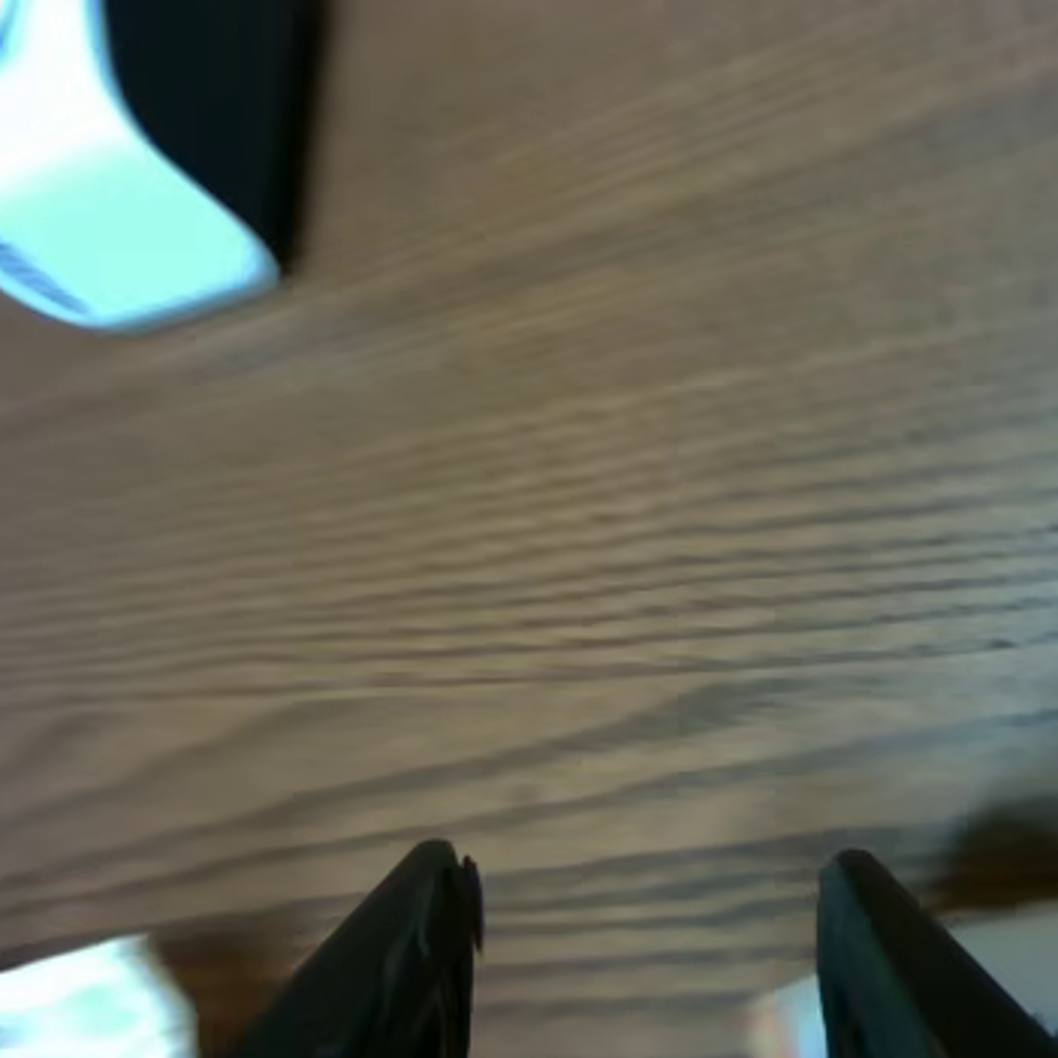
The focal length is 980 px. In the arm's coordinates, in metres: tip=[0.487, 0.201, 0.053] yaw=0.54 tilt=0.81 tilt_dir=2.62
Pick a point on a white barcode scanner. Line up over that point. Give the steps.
White barcode scanner: at (70, 131)
Going straight down, the gripper lands at: (850, 861)
Gap right in the picture ~ -0.143 m
Gap up in the picture ~ 0.139 m
Picture right, in the arm's axes = (cos(yaw), sin(yaw)) = (cos(0.54), sin(0.54)) = (0.858, 0.514)
Picture up, in the arm's axes = (-sin(yaw), cos(yaw)) = (-0.514, 0.858)
Move = gap right * picture right + gap up * picture up = -0.143 * (0.858, 0.514) + 0.139 * (-0.514, 0.858) = (-0.194, 0.046) m
New position = tip + move = (0.487, 0.201) + (-0.194, 0.046) = (0.293, 0.247) m
Distance to move = sqrt((-0.194)**2 + 0.046**2) = 0.199 m
Lined up to begin with (within 0.02 m)? 0.199 >= 0.02, so no
